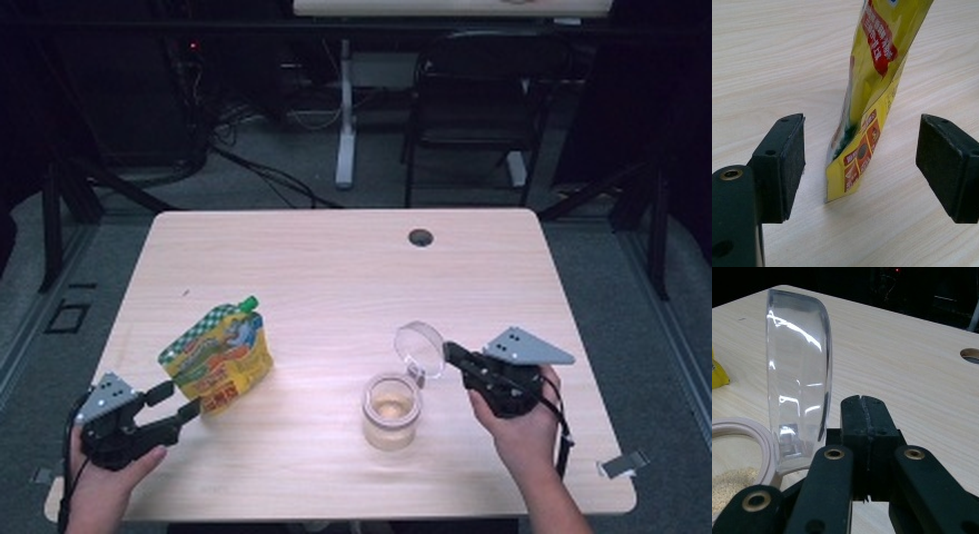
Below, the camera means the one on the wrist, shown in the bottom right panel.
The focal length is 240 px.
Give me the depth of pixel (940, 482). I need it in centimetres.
6.1 cm
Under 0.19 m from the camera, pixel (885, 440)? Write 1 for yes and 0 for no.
1
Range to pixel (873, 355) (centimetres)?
40.1 cm
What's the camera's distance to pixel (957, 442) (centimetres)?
27.0 cm
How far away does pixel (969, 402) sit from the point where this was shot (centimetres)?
31.9 cm
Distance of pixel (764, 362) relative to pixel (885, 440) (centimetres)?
34.6 cm
